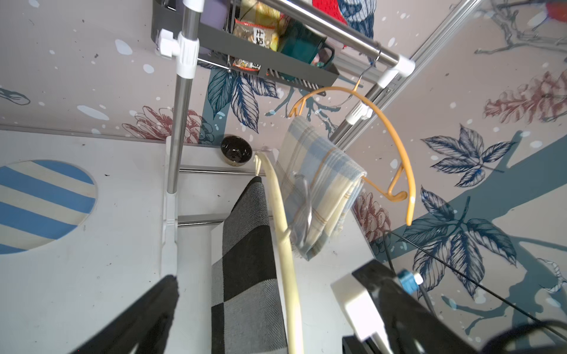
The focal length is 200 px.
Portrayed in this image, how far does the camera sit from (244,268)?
32.9 cm

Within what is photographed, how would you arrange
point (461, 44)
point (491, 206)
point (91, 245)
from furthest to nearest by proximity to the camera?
1. point (461, 44)
2. point (491, 206)
3. point (91, 245)

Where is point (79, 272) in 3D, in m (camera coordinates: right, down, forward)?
(-0.399, 0.185, 0.395)

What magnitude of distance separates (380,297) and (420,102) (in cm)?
82.3

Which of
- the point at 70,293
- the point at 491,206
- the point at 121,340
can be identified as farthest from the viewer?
the point at 491,206

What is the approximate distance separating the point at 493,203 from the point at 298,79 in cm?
62.8

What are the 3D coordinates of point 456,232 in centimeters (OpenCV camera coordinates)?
(55.3, 17.3, 62.1)

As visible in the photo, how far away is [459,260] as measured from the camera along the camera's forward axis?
0.615 m

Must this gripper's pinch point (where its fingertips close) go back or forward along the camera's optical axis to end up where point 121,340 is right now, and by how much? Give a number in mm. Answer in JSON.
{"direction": "back", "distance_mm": 32}

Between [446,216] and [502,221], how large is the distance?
0.124m

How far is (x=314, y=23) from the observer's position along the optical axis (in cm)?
27.9

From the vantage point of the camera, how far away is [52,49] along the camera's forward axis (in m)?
0.425

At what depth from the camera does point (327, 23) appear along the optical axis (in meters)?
0.286

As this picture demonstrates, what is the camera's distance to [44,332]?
336mm

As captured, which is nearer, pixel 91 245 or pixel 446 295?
pixel 91 245

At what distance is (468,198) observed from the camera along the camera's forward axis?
597 mm

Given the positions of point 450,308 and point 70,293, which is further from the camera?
point 450,308

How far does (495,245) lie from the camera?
1.801 feet

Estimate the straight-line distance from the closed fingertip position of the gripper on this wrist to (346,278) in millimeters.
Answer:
91

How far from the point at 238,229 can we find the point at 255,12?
38.4 centimetres

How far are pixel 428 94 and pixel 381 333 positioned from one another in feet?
2.618

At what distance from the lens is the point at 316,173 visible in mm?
441

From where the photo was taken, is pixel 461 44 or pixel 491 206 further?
pixel 461 44

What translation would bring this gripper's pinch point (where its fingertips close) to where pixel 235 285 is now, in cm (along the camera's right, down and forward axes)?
(-7.9, 13.5, 25.6)

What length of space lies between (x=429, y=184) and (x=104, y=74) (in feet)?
3.305

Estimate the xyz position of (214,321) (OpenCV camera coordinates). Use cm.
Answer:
(-13.4, 28.7, 40.9)

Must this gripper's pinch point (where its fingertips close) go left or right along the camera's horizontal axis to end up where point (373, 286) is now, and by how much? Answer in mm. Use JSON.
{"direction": "right", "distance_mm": 66}
